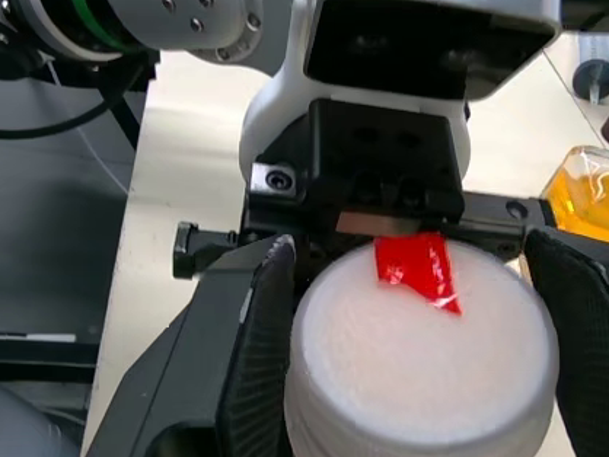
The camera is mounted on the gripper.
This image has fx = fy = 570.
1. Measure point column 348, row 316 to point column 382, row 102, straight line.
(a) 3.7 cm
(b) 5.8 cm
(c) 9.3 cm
b
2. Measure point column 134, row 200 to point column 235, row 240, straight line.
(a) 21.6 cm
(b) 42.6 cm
a
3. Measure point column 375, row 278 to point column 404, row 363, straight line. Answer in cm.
1.5 cm.
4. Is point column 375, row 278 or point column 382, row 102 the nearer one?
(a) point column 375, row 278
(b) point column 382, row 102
a
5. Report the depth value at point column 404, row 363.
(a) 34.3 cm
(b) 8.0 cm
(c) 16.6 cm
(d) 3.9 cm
b
